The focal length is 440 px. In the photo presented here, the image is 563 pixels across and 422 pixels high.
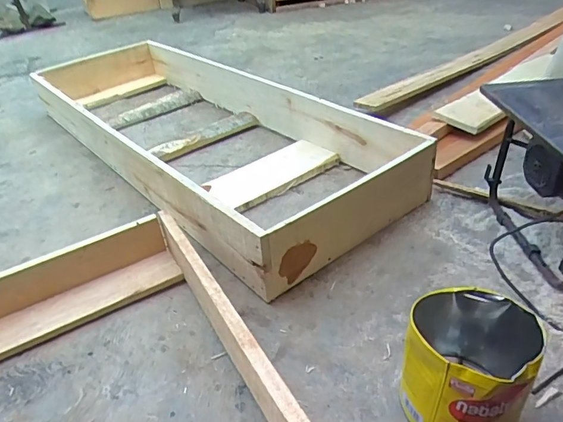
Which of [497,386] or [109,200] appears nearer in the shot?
[497,386]

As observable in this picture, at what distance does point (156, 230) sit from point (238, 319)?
32.4 centimetres

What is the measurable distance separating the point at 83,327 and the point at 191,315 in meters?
0.186

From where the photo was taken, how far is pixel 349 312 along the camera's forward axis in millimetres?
760

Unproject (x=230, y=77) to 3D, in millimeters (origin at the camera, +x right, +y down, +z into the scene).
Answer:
(-159, -418, 1384)

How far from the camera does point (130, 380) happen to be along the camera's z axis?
678 mm

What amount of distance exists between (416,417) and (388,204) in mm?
432

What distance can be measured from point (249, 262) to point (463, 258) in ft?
1.335

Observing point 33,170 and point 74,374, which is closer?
point 74,374

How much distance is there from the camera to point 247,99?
1367 millimetres

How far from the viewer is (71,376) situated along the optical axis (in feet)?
2.284

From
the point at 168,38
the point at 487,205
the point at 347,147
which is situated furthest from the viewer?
the point at 168,38

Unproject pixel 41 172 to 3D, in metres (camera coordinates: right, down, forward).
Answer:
(-0.666, -0.107, 1.230)

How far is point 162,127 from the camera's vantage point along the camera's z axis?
1432 millimetres

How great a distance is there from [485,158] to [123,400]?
0.975 metres

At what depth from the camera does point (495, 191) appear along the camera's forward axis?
92.1 centimetres

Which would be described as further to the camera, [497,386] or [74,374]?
[74,374]

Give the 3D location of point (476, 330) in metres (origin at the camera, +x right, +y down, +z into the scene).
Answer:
(0.277, 0.170, 0.629)

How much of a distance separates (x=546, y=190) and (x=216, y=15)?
2.398 m

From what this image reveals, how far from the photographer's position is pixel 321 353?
27.36 inches

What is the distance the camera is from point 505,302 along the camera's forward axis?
0.575 metres

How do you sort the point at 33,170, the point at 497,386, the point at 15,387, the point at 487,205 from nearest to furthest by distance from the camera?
the point at 497,386 < the point at 15,387 < the point at 487,205 < the point at 33,170

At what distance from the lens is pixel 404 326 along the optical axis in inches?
28.61
